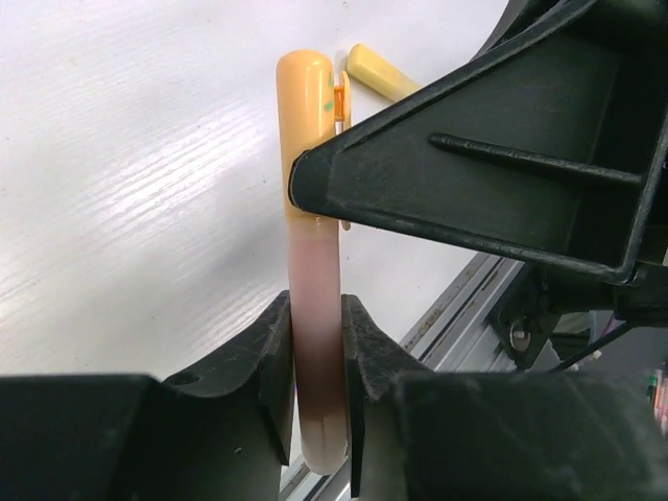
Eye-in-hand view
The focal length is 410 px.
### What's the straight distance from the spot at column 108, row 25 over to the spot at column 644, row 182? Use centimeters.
Looks like 26.3 cm.

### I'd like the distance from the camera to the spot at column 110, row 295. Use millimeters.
I'd estimate 211 mm.

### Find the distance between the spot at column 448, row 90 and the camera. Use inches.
Approximately 3.9 in.

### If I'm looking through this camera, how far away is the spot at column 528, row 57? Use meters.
0.100 m or so.

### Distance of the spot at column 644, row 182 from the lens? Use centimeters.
9.1 cm, roughly.

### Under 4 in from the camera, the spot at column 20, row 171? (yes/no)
no

